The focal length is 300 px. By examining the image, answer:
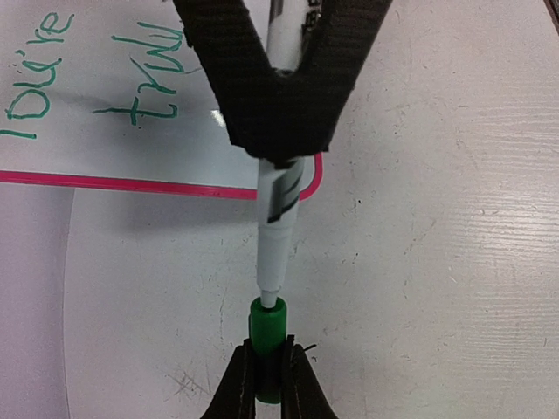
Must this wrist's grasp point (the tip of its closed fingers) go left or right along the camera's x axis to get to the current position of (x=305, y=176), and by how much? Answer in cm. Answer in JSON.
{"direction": "right", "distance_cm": 2.2}

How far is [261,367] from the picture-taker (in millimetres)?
80

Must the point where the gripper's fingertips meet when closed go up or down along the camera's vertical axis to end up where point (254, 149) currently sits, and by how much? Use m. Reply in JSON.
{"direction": "up", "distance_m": 0.062}

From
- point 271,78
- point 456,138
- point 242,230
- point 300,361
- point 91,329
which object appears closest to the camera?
point 271,78

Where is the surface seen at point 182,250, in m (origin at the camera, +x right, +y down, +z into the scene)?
(-0.094, 0.049, 0.299)

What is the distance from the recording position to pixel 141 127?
16.1 centimetres

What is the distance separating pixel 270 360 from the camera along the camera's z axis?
0.081m

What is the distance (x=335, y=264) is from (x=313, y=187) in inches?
2.43

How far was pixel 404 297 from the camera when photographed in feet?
0.608

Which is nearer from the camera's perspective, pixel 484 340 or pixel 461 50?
pixel 484 340

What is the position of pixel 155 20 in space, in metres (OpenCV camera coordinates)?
(-0.084, -0.133, 0.177)

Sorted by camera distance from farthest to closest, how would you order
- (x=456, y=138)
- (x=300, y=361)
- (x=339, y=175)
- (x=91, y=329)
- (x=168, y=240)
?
(x=91, y=329)
(x=168, y=240)
(x=339, y=175)
(x=456, y=138)
(x=300, y=361)

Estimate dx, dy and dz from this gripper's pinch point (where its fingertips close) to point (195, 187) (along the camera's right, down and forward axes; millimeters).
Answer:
(-45, -62, 75)

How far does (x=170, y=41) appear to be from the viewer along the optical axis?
179 mm

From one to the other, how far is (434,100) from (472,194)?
3.02 inches

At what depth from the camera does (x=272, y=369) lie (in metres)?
0.075

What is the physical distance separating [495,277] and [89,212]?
1.751 ft

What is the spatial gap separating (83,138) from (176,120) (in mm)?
58

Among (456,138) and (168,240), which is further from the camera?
(168,240)

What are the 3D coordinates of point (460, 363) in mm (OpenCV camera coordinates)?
(128, 109, 154)

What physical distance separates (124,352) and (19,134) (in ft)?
1.051

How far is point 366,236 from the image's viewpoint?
208 mm

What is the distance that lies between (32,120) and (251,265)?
0.201 m

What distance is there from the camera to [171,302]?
29.6 cm

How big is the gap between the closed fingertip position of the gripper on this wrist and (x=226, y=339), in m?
0.180

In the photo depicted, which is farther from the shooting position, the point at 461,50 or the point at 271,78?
the point at 461,50

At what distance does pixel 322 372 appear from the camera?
0.204 meters
